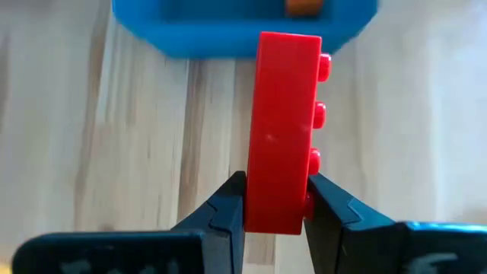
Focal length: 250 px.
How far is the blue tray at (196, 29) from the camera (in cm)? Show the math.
Physical span ~ 16.7 cm
Edge pixels: (128, 28), (361, 28)
Span in the image = 361 - 128 = 233 px
Depth = focal length * physical span / span in the image = 250 * 16.7 / 233 = 17.9 cm
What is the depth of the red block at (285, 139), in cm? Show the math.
Physical span ~ 6.5 cm
Edge pixels: (277, 233), (296, 35)
Span in the image = sqrt((296 - 277)**2 + (233 - 35)**2) = 199 px
Depth = focal length * physical span / span in the image = 250 * 6.5 / 199 = 8.2 cm
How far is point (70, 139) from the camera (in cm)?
23.4
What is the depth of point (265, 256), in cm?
21.1
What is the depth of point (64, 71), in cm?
24.4
